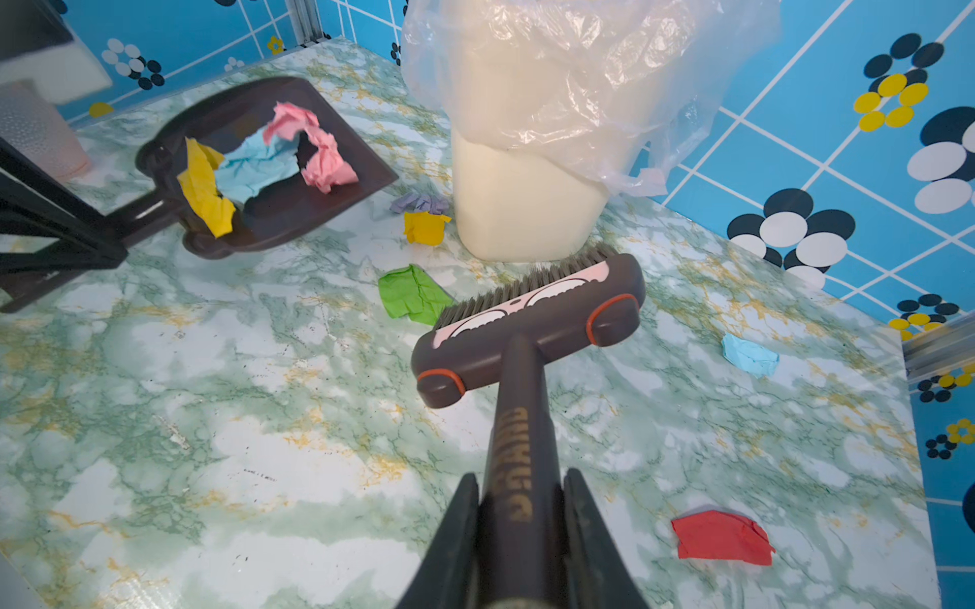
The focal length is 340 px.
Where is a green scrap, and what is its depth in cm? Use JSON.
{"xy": [411, 295], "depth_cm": 39.1}
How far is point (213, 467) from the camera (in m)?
0.28
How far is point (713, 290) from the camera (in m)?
0.49
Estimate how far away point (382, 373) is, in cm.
34.7
